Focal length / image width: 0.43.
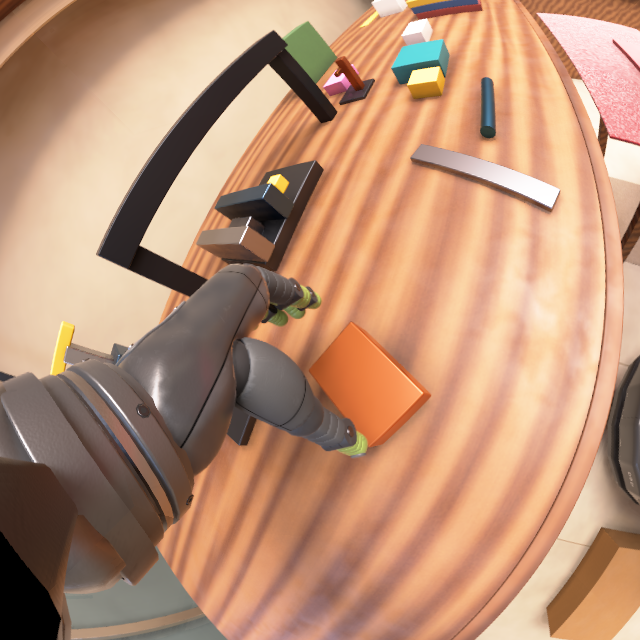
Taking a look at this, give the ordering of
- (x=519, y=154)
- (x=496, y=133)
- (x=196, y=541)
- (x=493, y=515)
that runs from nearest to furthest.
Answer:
1. (x=493, y=515)
2. (x=519, y=154)
3. (x=496, y=133)
4. (x=196, y=541)

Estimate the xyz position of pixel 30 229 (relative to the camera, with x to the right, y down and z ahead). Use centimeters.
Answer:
(-87.8, -27.4, 46.6)

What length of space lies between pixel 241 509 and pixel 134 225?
34.8 cm

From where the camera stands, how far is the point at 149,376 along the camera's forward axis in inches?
2.61

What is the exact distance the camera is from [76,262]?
2.038ft

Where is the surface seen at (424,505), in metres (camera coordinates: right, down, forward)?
(0.084, 0.149, 0.175)

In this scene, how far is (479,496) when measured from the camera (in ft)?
0.507

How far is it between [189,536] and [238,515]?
0.152m

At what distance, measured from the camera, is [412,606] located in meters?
0.137

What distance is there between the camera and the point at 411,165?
0.288 metres

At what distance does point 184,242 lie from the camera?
2.996ft

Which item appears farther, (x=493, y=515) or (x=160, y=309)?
(x=160, y=309)

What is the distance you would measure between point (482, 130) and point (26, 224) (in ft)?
3.615

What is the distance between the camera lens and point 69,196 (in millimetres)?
543

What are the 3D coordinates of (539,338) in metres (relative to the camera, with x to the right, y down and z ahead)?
(0.171, 0.014, 0.166)

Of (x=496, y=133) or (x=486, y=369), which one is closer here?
(x=486, y=369)

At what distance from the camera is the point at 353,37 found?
23.78 inches

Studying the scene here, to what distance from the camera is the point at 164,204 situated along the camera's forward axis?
81.2 centimetres

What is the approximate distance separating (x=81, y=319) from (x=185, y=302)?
924mm

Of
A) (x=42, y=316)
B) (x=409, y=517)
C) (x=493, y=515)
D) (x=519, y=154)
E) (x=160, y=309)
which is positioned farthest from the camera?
(x=160, y=309)

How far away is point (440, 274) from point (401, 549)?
24.7cm

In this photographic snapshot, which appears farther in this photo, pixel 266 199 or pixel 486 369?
pixel 266 199

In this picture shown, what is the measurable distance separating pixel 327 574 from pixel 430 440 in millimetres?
175
